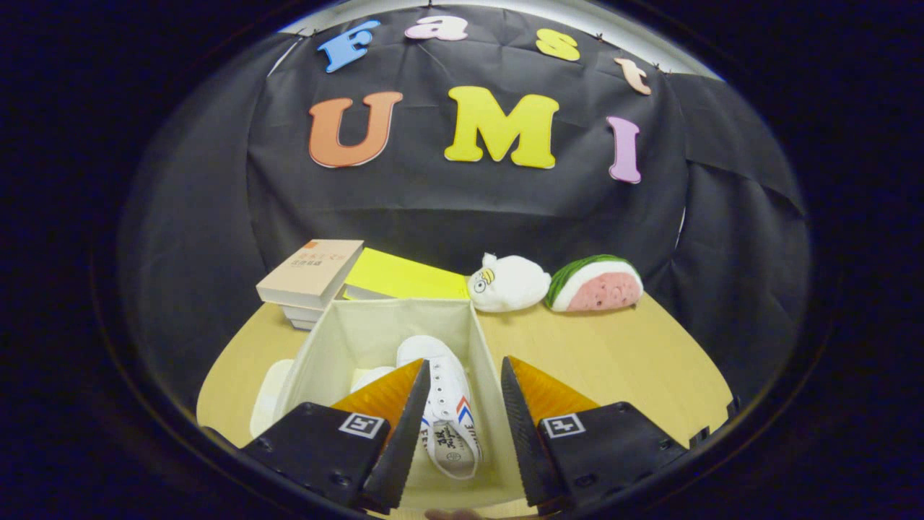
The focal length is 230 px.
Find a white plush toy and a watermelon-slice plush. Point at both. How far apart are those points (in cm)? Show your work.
White plush toy: at (508, 286), depth ≈ 47.6 cm
Watermelon-slice plush: at (598, 282), depth ≈ 48.0 cm
Gap across the image ≈ 21.8 cm
Depth gap = 48.0 - 47.6 = 0.4 cm
Distance = sqrt(gap across the image^2 + depth gap^2) = sqrt(21.8^2 + 0.4^2) = 21.8 cm
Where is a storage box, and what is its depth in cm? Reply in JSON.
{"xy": [361, 331], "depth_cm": 28.5}
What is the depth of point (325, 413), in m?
0.062
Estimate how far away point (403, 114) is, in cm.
52.3
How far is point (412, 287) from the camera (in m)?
0.459
